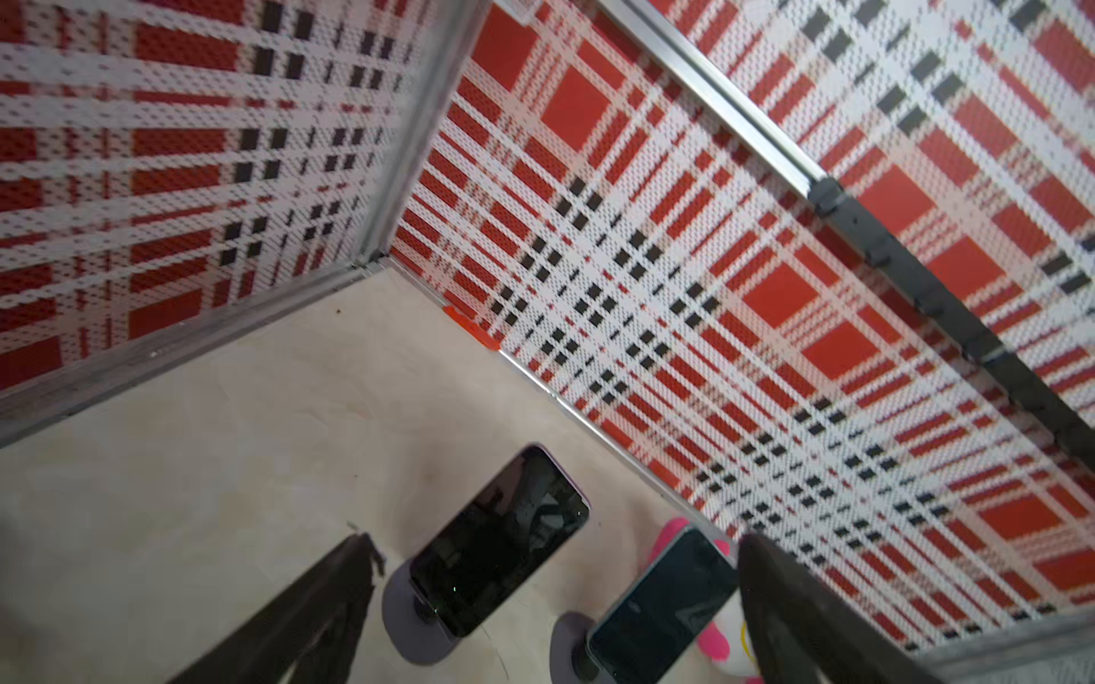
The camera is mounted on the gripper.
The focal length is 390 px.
Assuming the camera doesn't move, which way should the plush toy be pushed sideways so it sits in the horizontal centre of the image? left
When the plush toy is moved over to the scratched phone at (530, 509), does it end up farther from the camera or closer to it? closer
Is the scratched phone at (530, 509) too wide for the fingers, given they open to 5 in? (yes/no) no
Please say whether the stand at (424, 642) appears left or right of the plush toy in the photo. left
To end up at the scratched phone at (530, 509), should the plush toy be nudged left or right? left
Which direction, right or left, gets the plain phone at (659, 616) over to the stand at (424, 642)? left
In the image, should the stand at (424, 642) move up or down to reach the scratched phone at (530, 509)? up
When the plain phone at (659, 616) is moved to the scratched phone at (530, 509), is the motion up or down in the image? up
